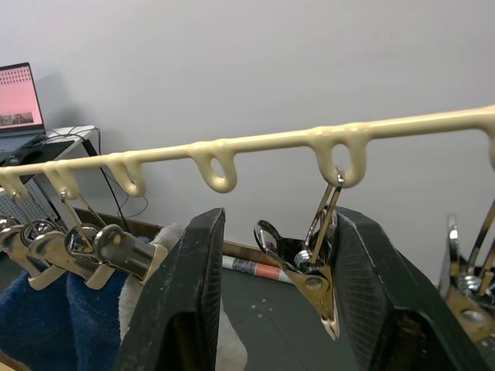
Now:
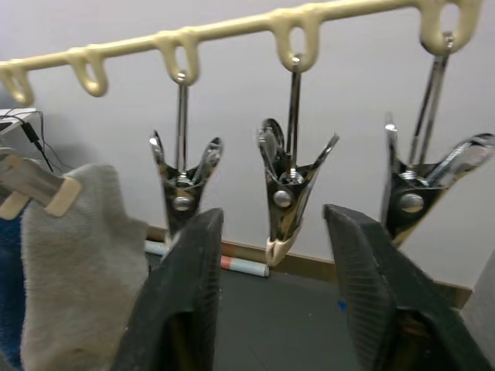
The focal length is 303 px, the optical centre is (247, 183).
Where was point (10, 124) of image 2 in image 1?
[73, 142]
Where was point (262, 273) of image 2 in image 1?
hidden
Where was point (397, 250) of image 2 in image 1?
on the gripper
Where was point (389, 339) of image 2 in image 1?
on the gripper
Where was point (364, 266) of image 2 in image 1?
on the gripper
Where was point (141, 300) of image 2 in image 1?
on the gripper
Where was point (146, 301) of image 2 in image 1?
on the gripper
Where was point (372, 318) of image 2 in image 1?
on the gripper
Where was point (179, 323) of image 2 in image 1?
on the gripper
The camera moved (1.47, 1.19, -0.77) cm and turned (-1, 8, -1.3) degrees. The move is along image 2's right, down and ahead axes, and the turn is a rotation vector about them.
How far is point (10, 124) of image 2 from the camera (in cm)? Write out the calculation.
Match in image 1: (73, 142)
Lens distortion: small
Corrected for the turn = (73, 142) rotated by (1, -8, 1.3) degrees = (12, 127)
Shift in y = 127 - 124 = 3 px, too small to triangulate
Estimated depth: about 85.6 cm
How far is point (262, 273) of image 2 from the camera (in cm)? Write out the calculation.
Match in image 1: hidden, so can't triangulate
Estimated depth: about 109.9 cm
